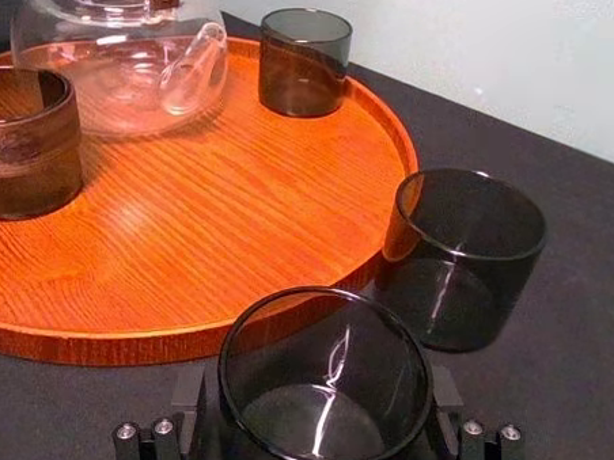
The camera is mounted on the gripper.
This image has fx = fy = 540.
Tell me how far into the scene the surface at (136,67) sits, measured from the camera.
Approximately 0.312 m.

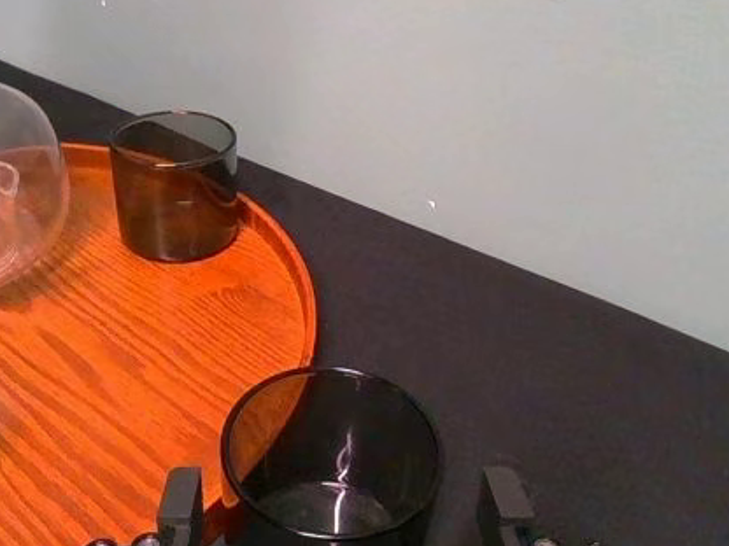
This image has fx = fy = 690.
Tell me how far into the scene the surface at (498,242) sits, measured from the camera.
Approximately 0.401 m.

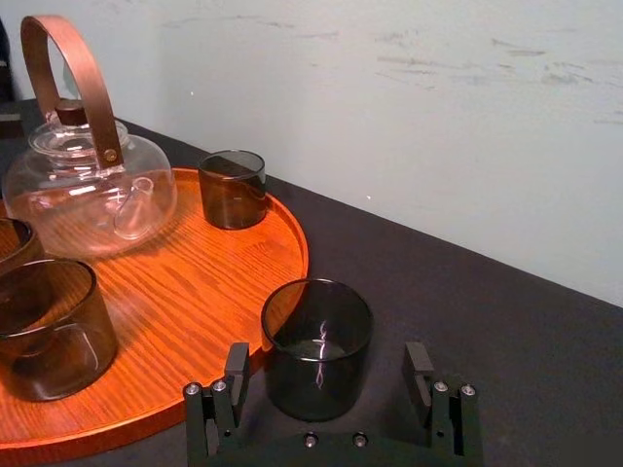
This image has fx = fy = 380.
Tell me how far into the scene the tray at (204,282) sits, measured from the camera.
Approximately 0.317 m.

